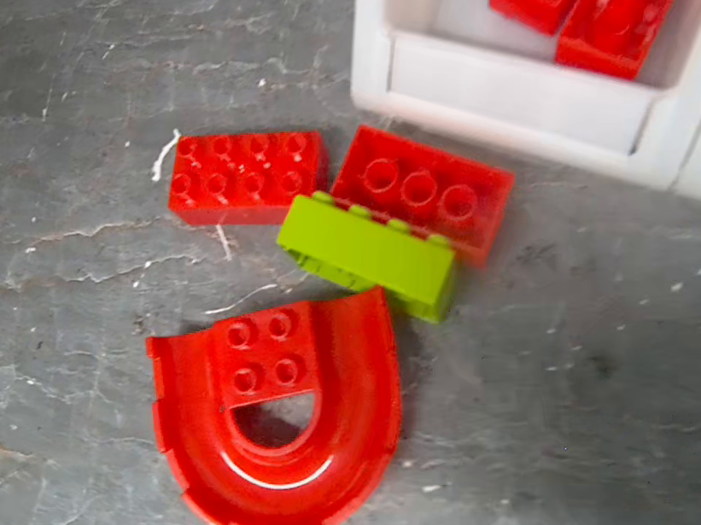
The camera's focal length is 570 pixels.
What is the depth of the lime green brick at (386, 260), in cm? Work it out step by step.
Real span: about 6.6 cm
Endpoints: (285, 221), (452, 286)
Span in the image = sqrt((452 - 285)^2 + (286 - 221)^2) = 179 px
Distance = focal length * real span / span in the image = 570 * 6.6 / 179 = 21.0 cm
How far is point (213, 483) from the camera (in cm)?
21.6
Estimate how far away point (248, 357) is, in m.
0.22
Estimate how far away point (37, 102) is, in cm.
29.3
